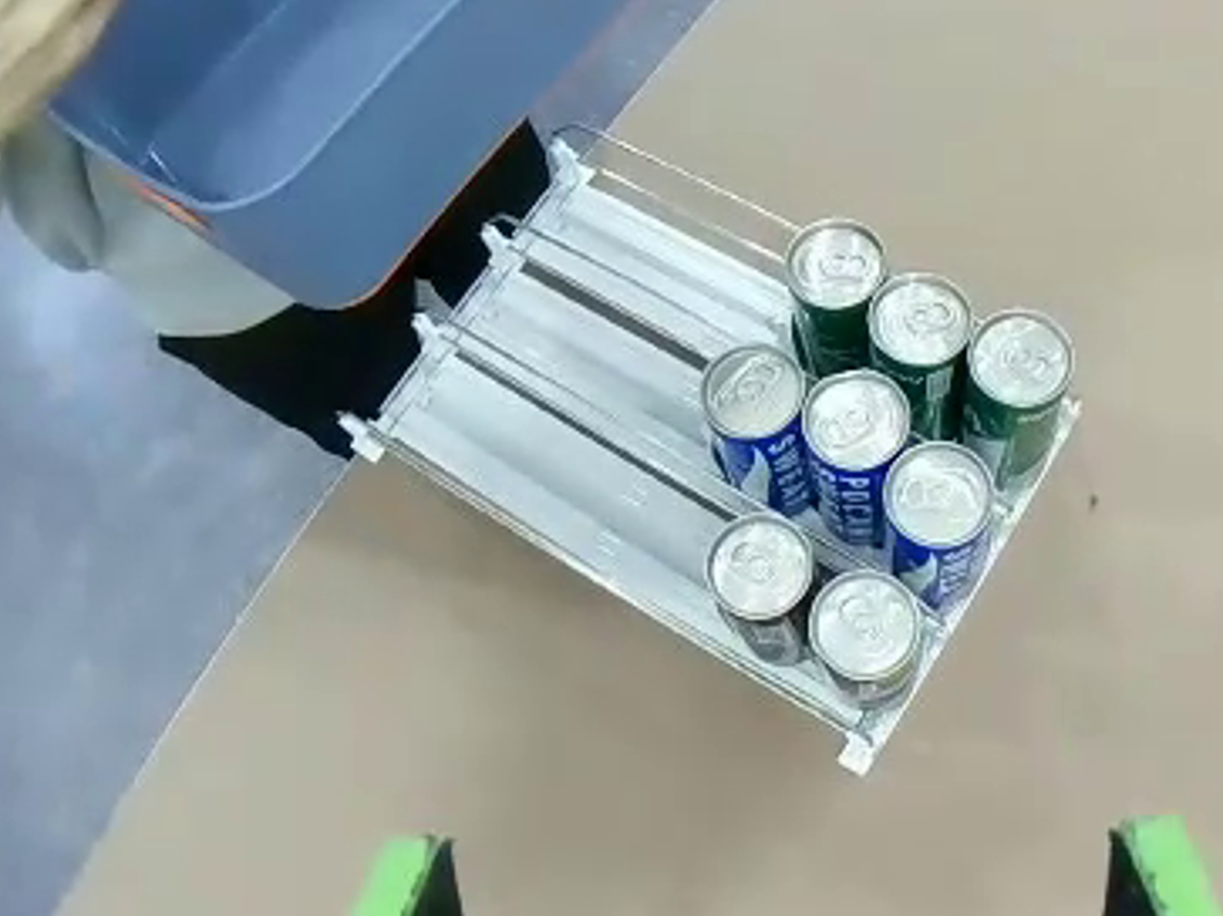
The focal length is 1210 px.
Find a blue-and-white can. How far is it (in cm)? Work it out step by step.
Position in the image: (756, 382)
Opposite edges: (712, 437), (799, 429)
Apparent span = √((799 − 712)² + (437 − 429)²) = 87 px
Actual span ≈ 4.2 cm
Depth = focal length × actual span / apparent span = 1210 × 4.2 / 87 = 58.4 cm
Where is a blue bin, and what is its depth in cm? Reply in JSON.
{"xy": [345, 28], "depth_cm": 57.7}
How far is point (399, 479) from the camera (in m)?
0.736
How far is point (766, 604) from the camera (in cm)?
56.4
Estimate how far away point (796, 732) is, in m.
0.666
